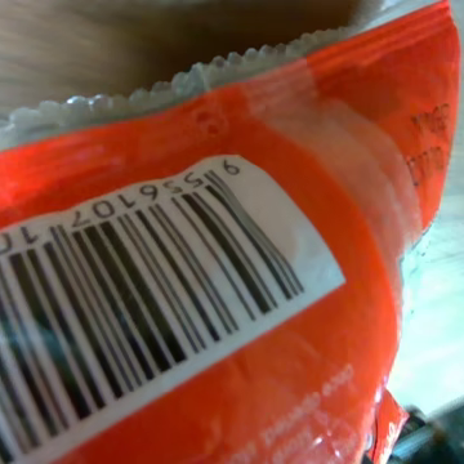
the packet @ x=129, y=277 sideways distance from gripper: 1.7 cm to the left.
